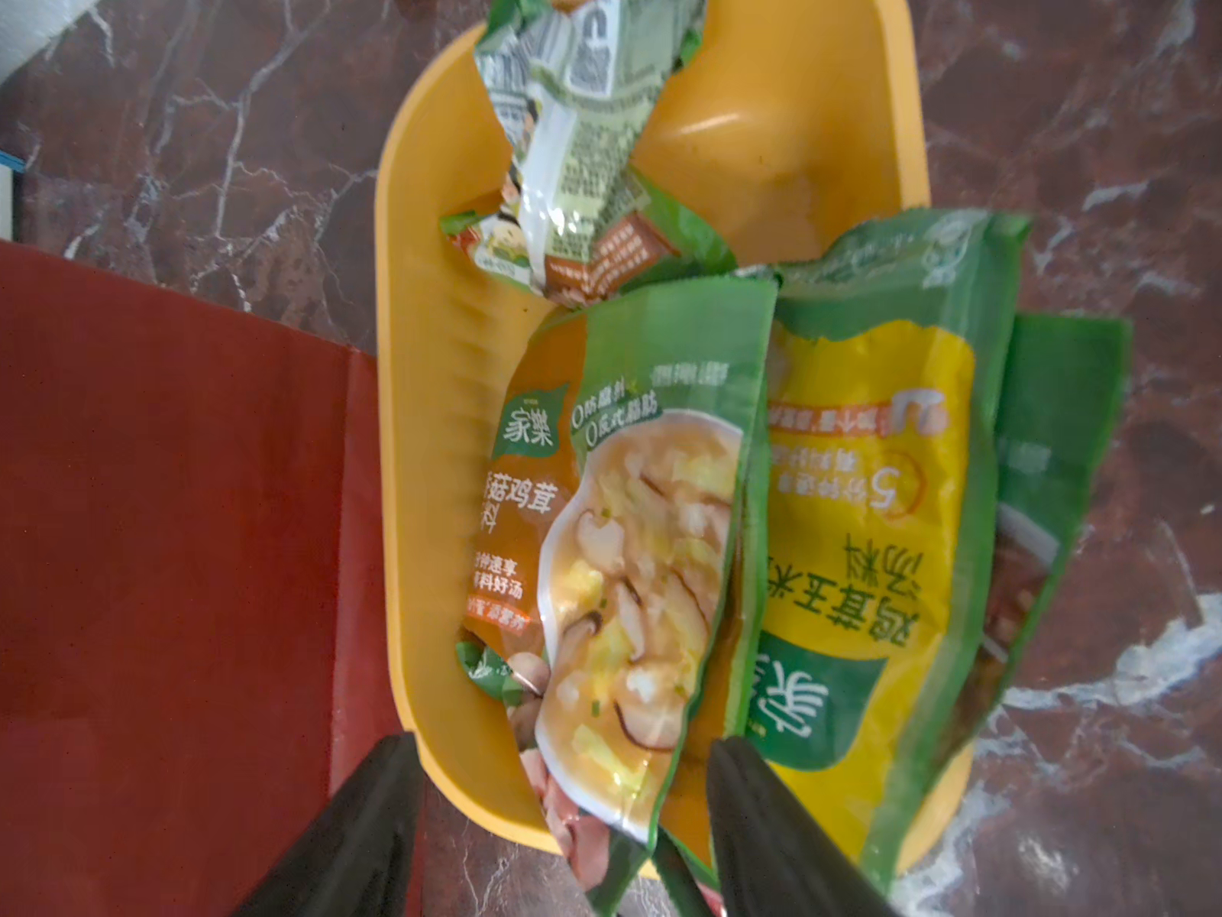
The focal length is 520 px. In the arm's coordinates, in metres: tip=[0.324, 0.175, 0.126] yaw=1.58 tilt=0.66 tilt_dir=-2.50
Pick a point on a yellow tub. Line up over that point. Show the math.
Yellow tub: at (429, 477)
Going straight down, the gripper lands at: (632, 678)
Error right in the image ≈ -0.088 m
Error up in the image ≈ 0.050 m
Image right, in the arm's axes = (cos(yaw), sin(yaw)) = (cos(1.58), sin(1.58)) = (-0.009, 1.000)
Image up, in the arm's axes = (-sin(yaw), cos(yaw)) = (-1.000, -0.009)
Move = error right · image right + error up · image up = -0.088 · (-0.009, 1.000) + 0.050 · (-1.000, -0.009) = (-0.049, -0.088) m
New position = tip + move = (0.324, 0.175) + (-0.049, -0.088) = (0.275, 0.087) m
Distance to move = √((-0.049)² + (-0.088)²) = 0.101 m
Lined up already (within 0.02 m)? 0.101 ≥ 0.02, so no
